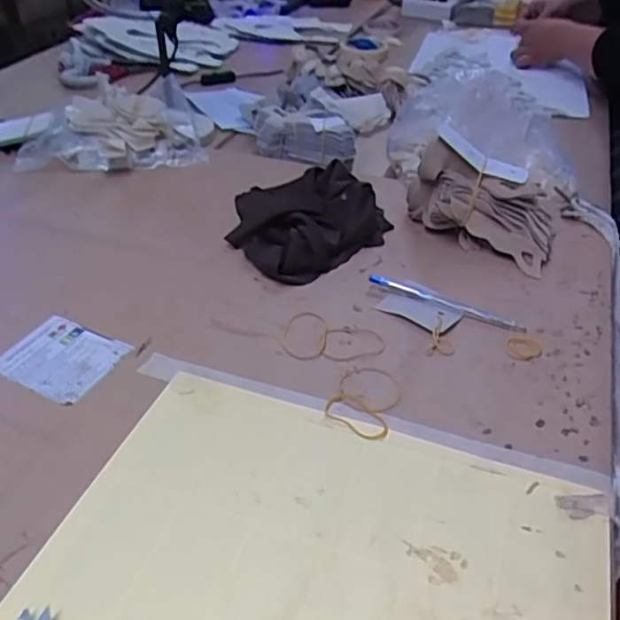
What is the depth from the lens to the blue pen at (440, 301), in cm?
54.6
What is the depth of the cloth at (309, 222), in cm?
63.6
